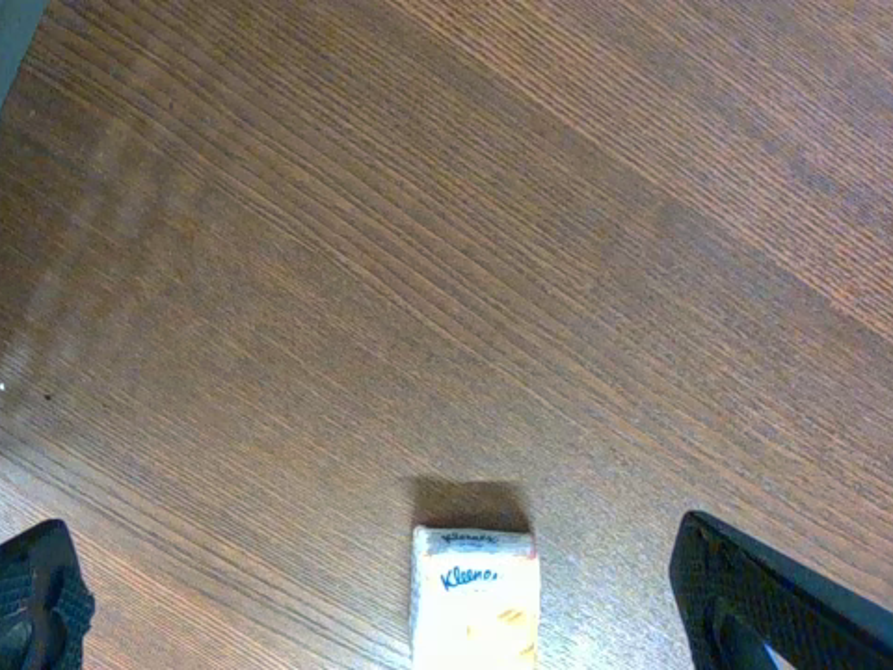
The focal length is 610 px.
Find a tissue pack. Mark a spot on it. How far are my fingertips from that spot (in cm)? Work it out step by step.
Where the fingertips would meet: at (372, 549), depth: about 9.5 cm
Tissue pack: at (475, 594), depth: about 26.0 cm
Ahead = object depth - fingertip depth = 26.0 - 9.5 = 16.5 cm
Right of the fingertips: about 4.3 cm
Down from the fingertips: about 7.8 cm
Distance = sqrt(ahead^2 + right^2 + down^2) = sqrt(16.5^2 + 4.3^2 + 7.8^2) = 18.8 cm
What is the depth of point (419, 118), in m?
0.258
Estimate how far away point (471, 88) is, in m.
0.256
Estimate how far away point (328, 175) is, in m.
0.263
